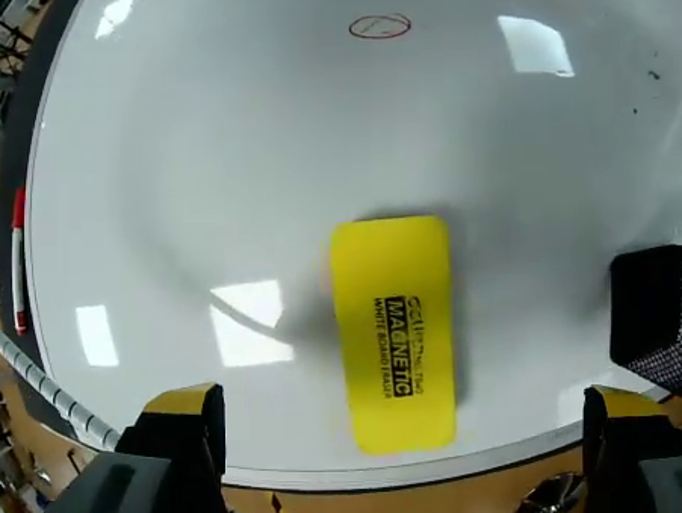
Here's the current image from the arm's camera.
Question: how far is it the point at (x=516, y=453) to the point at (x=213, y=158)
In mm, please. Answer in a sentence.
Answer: The segment joining the point at (x=516, y=453) and the point at (x=213, y=158) has a length of 253 mm.

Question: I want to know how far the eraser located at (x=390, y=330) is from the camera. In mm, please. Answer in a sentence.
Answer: The distance from the camera to the eraser located at (x=390, y=330) is 128 mm.

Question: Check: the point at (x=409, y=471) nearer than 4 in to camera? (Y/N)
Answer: N

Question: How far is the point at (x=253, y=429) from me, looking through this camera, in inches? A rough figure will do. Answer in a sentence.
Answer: Relative to the camera, the point at (x=253, y=429) sits at a depth of 7 in.

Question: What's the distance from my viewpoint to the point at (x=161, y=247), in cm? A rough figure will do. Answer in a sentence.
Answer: The point at (x=161, y=247) has a depth from the camera of 17 cm.

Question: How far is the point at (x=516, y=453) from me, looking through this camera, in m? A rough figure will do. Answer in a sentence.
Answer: In this image, the depth of the point at (x=516, y=453) is roughly 0.15 m.

